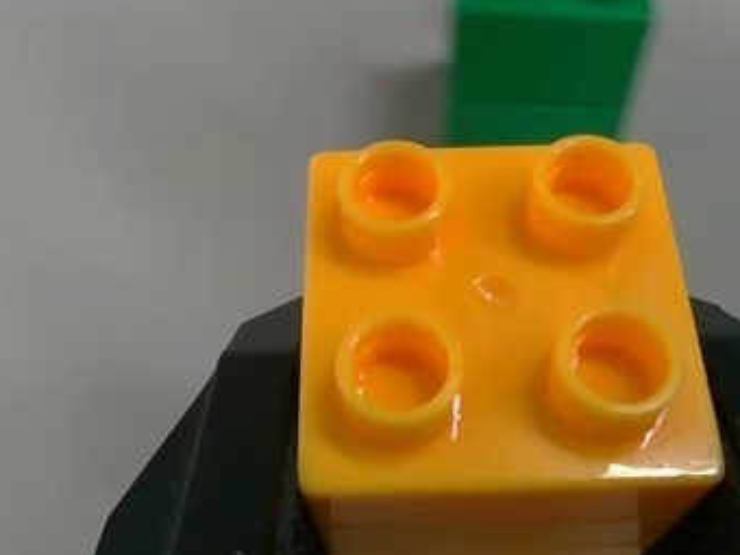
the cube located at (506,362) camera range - 2.8 inches.
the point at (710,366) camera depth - 2.9 inches.
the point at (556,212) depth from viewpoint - 2.9 inches.
